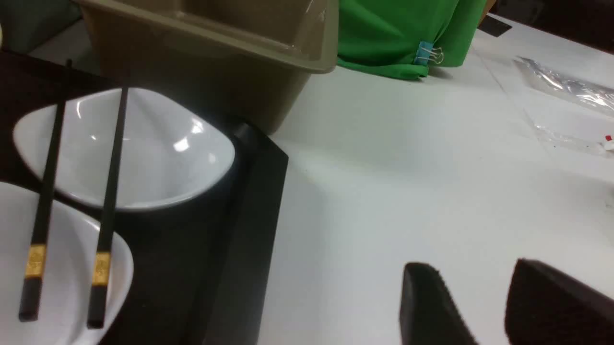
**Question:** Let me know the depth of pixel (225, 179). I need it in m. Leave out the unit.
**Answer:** 0.346

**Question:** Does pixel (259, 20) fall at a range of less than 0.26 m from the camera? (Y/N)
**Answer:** N

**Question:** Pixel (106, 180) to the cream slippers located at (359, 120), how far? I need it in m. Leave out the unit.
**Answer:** no cream slippers visible

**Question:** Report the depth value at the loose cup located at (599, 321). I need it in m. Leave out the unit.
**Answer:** can't see any loose cup

